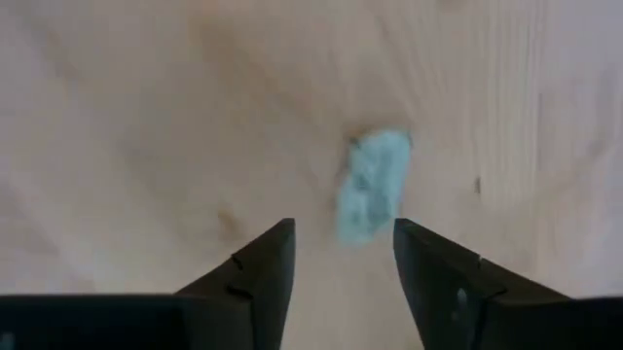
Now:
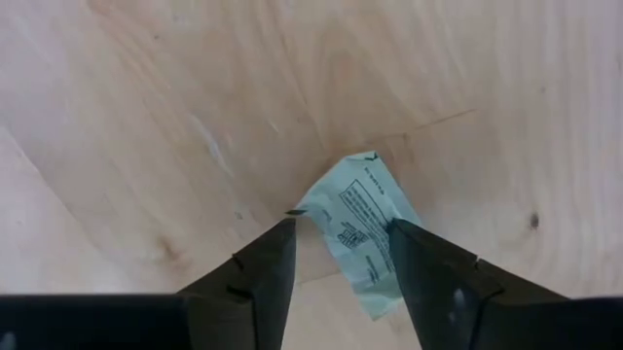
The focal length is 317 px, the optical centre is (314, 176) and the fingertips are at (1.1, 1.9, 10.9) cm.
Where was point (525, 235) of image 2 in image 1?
[472, 199]
